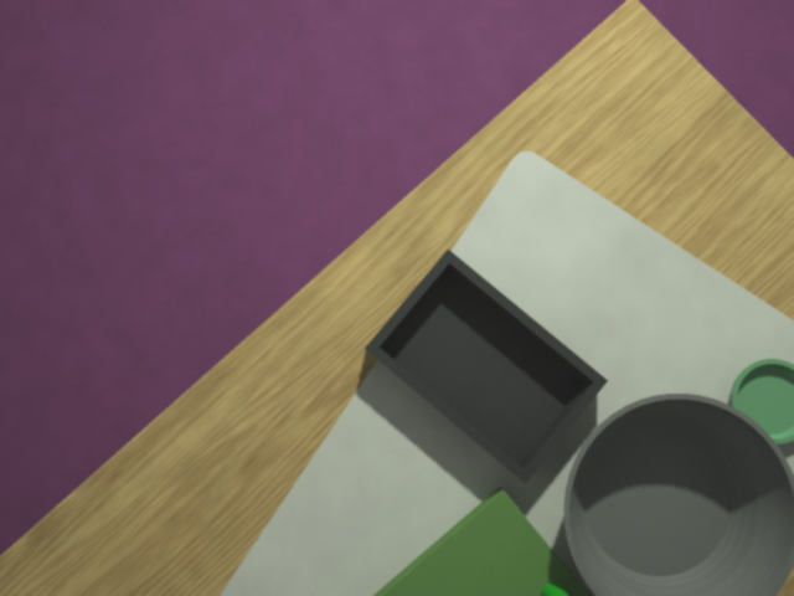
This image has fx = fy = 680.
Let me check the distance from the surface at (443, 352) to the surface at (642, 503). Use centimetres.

16.4 centimeters.

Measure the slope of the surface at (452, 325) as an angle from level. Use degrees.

0°.

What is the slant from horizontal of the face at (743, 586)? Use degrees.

64°.

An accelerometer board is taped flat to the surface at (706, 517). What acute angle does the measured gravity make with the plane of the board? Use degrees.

90°.

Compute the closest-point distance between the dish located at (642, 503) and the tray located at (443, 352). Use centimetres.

1.4 centimeters.

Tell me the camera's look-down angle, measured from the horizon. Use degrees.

84°.

